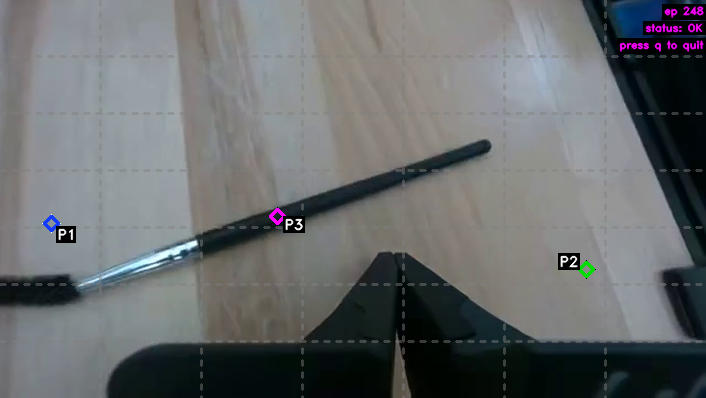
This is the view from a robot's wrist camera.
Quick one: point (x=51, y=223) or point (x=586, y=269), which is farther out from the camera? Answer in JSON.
{"result": "point (x=586, y=269)"}
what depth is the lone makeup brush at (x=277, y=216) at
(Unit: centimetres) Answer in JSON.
{"result_cm": 10.7}
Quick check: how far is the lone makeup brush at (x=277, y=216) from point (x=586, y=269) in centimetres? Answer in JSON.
{"result_cm": 11.3}
